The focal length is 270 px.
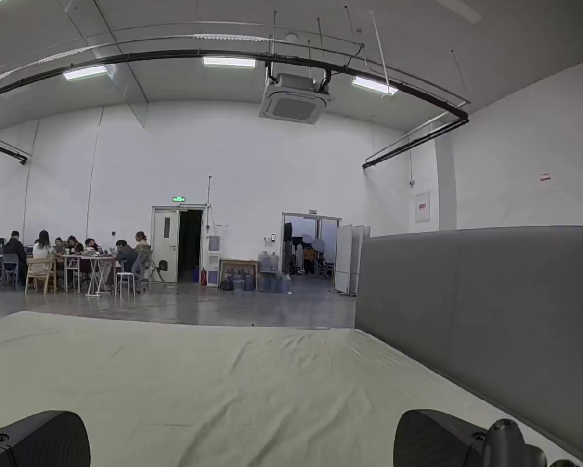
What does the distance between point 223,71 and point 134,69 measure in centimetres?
222.2

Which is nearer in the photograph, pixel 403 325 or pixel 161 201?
pixel 403 325

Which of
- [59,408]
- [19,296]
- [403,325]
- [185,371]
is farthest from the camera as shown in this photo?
[19,296]

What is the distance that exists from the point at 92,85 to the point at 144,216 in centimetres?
411.3

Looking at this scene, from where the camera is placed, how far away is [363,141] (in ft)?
28.234

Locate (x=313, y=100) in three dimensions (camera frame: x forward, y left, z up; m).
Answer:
(4.114, -0.413, 2.115)

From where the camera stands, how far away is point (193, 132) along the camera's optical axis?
7327mm

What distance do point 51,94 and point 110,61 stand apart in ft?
15.466

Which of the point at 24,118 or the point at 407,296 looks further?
the point at 24,118

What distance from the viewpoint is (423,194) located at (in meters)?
8.300

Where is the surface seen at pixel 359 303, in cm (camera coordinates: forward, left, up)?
(146.7, -38.8, -37.5)

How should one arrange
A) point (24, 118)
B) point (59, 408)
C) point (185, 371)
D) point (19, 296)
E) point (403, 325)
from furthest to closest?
point (24, 118) > point (19, 296) > point (403, 325) > point (185, 371) > point (59, 408)

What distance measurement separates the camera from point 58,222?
6.060 metres

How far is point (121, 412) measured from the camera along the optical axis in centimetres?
42.7

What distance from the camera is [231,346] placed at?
98.9 cm

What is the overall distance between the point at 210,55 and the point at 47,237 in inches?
172.88

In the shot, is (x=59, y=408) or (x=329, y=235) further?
(x=329, y=235)

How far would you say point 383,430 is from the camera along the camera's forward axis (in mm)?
490

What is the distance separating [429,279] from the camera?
37.99 inches

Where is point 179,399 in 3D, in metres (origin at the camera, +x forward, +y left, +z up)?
(0.538, 0.263, -0.399)

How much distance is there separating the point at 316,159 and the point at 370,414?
8083mm

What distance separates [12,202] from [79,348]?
30.901 ft

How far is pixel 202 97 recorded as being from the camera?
23.817ft
